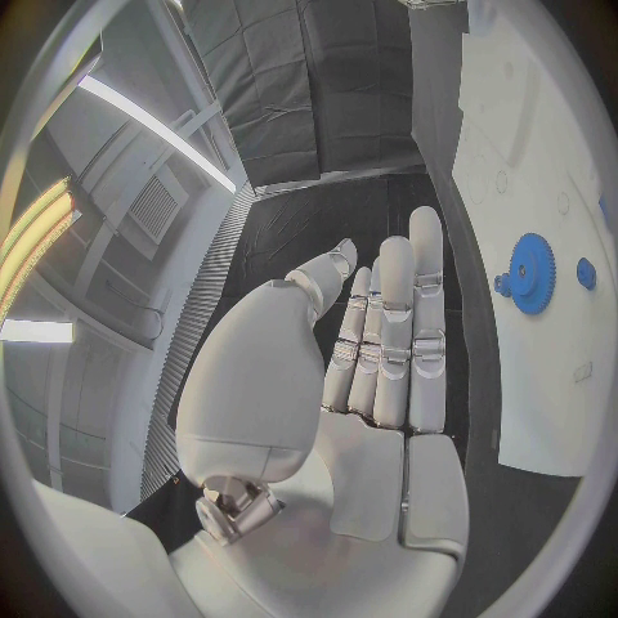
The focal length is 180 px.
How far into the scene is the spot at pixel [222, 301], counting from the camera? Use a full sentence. The camera is separated from the spot at pixel [222, 301] by 111.2 centimeters.
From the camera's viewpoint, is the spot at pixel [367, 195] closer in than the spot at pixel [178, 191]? Yep.
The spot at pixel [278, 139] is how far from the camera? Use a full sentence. Looking through the camera, the spot at pixel [278, 139] is about 103.4 centimeters away.
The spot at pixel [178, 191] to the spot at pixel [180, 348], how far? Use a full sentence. The direct distance between the spot at pixel [178, 191] and the spot at pixel [180, 348] works out to 163.9 centimeters.
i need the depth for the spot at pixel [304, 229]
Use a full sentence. In this image, the depth of the spot at pixel [304, 229] is roughly 109.3 centimeters.
